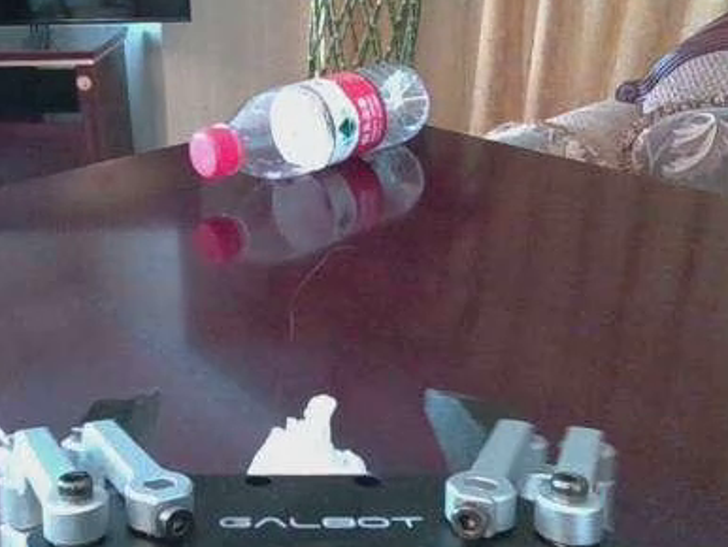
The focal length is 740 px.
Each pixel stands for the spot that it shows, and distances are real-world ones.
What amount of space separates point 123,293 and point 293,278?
8.8cm

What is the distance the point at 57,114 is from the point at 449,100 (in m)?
1.36

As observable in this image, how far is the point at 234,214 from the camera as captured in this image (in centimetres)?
46.5

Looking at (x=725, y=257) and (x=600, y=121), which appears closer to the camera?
(x=725, y=257)

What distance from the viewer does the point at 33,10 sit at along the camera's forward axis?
2.03 m

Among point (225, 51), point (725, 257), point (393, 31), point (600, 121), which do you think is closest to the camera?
point (725, 257)

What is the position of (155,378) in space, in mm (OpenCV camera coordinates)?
(-87, 44, 301)

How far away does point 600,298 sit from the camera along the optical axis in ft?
1.23

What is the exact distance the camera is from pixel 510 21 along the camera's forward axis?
2424mm

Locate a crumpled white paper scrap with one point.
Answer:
(308, 449)

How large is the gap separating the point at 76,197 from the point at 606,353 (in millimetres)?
344

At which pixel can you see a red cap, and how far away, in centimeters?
(215, 151), 45.2 centimeters

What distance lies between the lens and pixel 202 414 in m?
0.28

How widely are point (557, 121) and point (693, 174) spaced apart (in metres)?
0.29

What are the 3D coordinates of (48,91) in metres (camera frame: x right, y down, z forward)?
(-0.959, -0.555, 2.118)

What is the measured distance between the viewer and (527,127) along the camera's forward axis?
1.46 meters

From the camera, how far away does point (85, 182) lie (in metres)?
0.51

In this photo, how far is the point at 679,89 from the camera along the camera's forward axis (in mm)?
1573

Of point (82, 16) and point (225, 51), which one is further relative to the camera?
point (225, 51)
